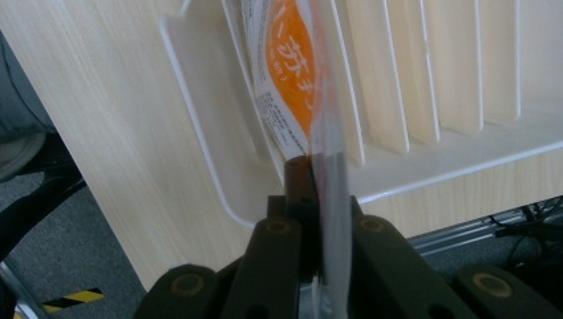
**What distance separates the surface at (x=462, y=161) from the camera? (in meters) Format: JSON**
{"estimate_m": 0.175}

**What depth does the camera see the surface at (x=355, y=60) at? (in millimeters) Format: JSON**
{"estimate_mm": 222}

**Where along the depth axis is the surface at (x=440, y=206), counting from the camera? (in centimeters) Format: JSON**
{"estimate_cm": 28.3}

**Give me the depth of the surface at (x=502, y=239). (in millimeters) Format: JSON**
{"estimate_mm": 1160}

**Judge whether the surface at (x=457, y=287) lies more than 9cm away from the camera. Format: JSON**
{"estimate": false}

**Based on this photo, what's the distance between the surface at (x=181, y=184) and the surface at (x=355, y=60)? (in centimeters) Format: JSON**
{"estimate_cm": 18.1}

